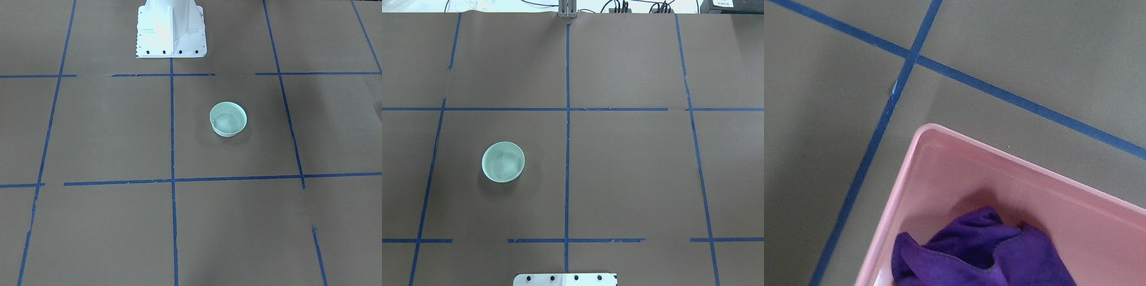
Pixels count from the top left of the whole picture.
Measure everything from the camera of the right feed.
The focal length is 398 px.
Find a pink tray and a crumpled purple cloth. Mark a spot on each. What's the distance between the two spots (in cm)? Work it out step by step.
Pink tray: at (1046, 192), depth ~ 40.3 cm
Crumpled purple cloth: at (993, 276), depth ~ 34.7 cm
Gap across the image ~ 9.2 cm
Depth gap = 40.3 - 34.7 = 5.6 cm
Total distance = sqrt(gap across the image**2 + depth gap**2) = sqrt(9.2**2 + 5.6**2) = 10.8 cm
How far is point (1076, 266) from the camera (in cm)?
39.7
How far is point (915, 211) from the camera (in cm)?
40.3
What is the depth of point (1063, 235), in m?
0.400
